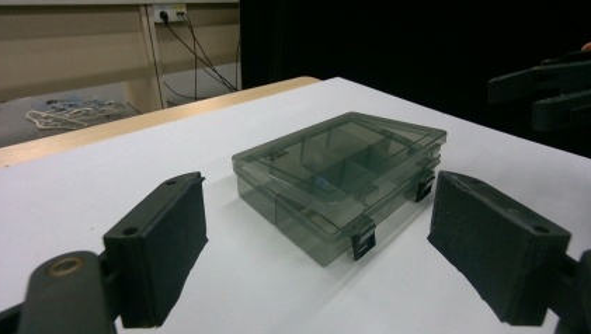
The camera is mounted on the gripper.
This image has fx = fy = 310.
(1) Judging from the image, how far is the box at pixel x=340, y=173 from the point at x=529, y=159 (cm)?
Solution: 31.4cm
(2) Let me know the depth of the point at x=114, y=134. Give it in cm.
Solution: 46.2cm
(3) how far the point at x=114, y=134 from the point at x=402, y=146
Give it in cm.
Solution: 41.7cm
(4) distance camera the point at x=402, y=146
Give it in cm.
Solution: 37.4cm
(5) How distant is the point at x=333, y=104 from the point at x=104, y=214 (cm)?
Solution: 40.6cm
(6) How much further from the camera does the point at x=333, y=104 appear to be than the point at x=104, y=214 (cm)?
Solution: 27.5cm
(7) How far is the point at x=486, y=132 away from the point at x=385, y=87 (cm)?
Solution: 64.7cm
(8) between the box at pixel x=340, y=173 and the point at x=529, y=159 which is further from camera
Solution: the point at x=529, y=159
